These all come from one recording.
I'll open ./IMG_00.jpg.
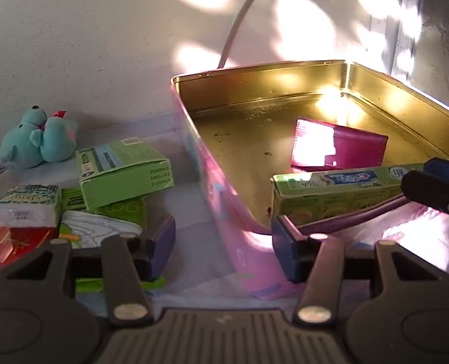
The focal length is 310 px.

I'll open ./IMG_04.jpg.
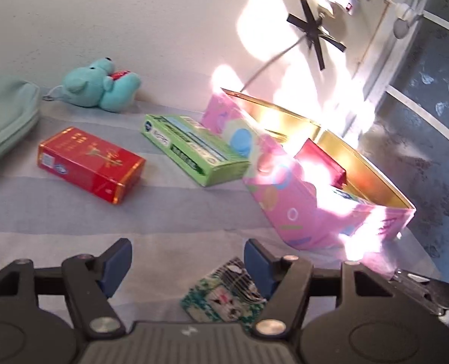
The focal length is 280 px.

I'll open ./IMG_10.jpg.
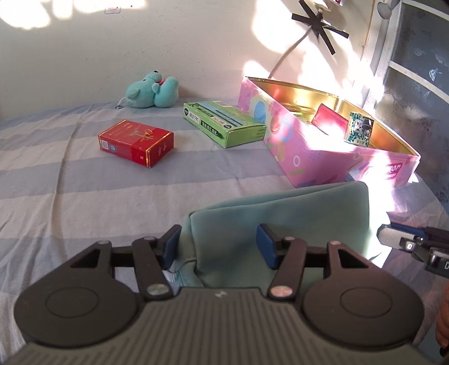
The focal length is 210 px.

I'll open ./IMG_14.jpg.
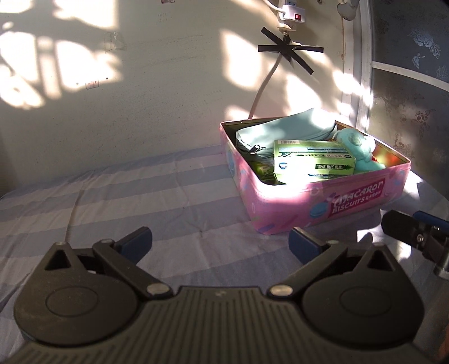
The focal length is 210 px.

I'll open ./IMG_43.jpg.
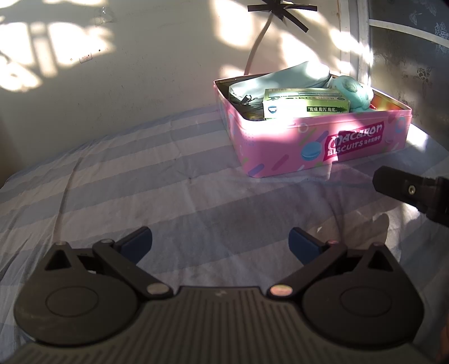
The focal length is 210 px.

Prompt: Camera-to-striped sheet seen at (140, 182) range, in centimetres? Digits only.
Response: 28.1

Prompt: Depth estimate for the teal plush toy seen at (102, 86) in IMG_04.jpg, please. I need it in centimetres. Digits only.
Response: 33.6

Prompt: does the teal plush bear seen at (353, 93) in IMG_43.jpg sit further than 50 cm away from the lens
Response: Nope

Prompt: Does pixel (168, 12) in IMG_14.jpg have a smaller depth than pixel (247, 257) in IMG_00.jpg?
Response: Nope

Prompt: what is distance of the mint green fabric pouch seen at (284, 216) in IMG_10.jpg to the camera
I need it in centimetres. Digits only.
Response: 16.5

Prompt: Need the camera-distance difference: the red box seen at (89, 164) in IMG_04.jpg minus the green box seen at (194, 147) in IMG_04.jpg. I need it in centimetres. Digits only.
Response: -9.9

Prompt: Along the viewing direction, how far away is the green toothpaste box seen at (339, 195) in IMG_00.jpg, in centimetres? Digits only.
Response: 24.4

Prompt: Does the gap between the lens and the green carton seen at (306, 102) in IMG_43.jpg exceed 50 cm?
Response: Nope

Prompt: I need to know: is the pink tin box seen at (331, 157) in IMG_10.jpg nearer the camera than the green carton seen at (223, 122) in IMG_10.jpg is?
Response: Yep

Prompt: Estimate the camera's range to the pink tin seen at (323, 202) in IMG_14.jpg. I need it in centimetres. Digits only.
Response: 24.1

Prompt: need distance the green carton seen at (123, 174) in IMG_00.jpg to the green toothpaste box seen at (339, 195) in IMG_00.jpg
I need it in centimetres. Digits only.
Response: 17.7

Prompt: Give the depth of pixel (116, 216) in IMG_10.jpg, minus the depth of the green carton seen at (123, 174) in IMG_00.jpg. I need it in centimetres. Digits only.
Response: -6.9

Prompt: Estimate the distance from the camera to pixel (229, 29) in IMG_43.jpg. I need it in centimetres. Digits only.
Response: 42.6

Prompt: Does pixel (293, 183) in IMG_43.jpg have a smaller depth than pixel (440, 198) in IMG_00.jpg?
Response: Nope

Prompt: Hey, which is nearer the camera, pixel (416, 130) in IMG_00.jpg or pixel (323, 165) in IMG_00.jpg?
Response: pixel (323, 165) in IMG_00.jpg

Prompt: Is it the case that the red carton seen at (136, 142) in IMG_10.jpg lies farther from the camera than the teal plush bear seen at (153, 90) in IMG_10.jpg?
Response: Nope

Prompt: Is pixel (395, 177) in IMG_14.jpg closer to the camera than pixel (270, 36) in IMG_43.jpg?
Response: Yep

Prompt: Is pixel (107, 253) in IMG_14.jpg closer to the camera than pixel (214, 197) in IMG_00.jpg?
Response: Yep

